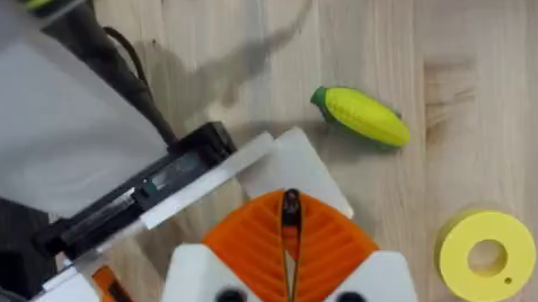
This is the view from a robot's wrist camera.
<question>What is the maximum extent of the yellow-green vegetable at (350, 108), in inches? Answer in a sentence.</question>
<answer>Based on the photo, the length of the yellow-green vegetable at (350, 108) is estimated at 3.5 in.</answer>
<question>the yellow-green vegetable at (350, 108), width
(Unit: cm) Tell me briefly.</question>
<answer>Width-wise, the yellow-green vegetable at (350, 108) comes in at 3.1 cm.</answer>
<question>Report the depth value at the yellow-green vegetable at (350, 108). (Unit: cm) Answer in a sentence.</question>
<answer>Looking through the camera, the yellow-green vegetable at (350, 108) is about 34.4 cm away.</answer>
